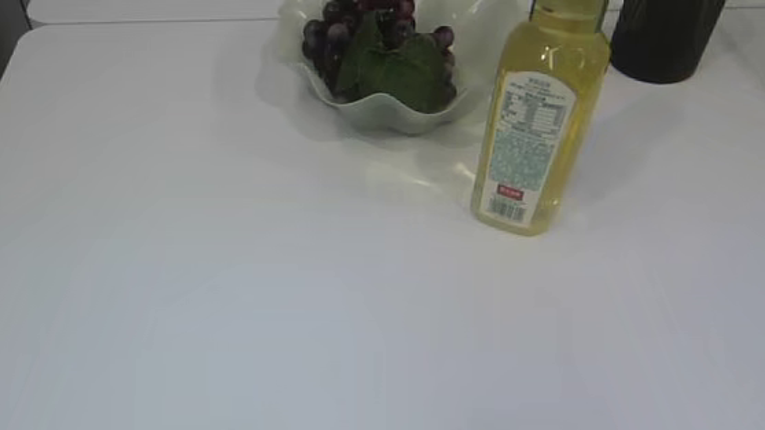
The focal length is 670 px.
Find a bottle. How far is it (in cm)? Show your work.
Position in the image: (555, 55)
Opposite edges: (493, 95), (586, 124)
Size in pixels = sqrt((586 - 493)**2 + (124 - 95)**2) = 97 px
Actual size ~ 5.3 cm
Depth = focal length * actual size / size in pixels = 670 * 5.3 / 97 = 36.6 cm
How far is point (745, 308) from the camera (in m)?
0.409
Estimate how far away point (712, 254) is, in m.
0.437
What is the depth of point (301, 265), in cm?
43.8
